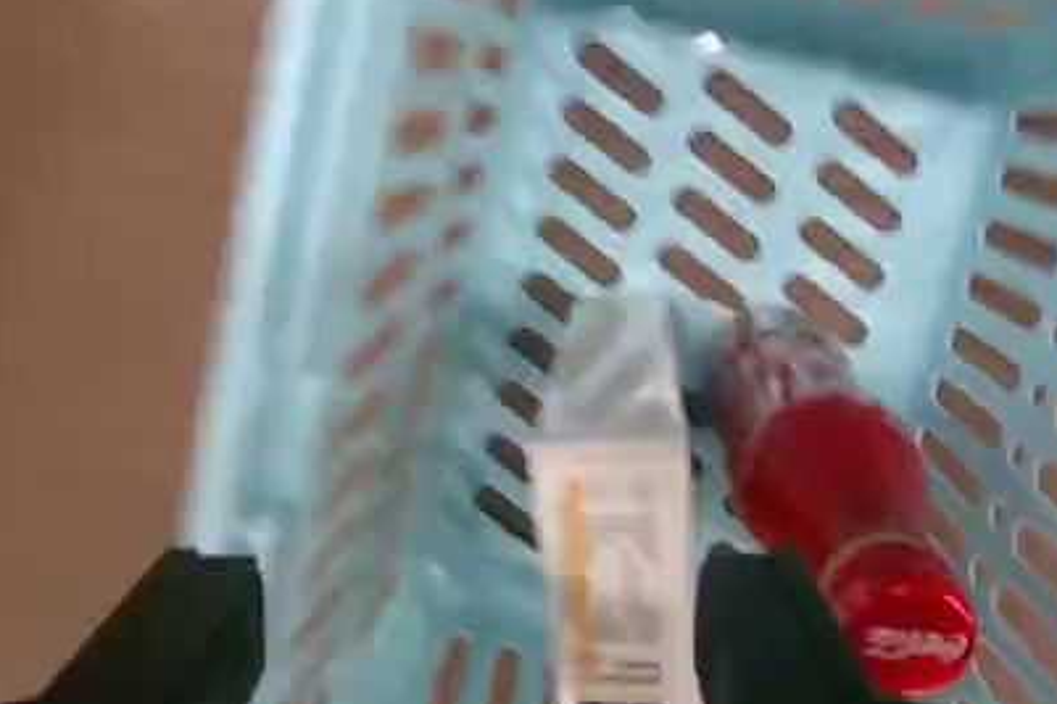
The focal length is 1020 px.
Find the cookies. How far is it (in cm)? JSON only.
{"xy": [615, 555], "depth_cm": 23.1}
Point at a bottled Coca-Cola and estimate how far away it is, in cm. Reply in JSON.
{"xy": [831, 489], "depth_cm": 24.6}
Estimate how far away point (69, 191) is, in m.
0.390
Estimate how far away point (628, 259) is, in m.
0.380
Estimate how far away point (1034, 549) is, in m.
0.283
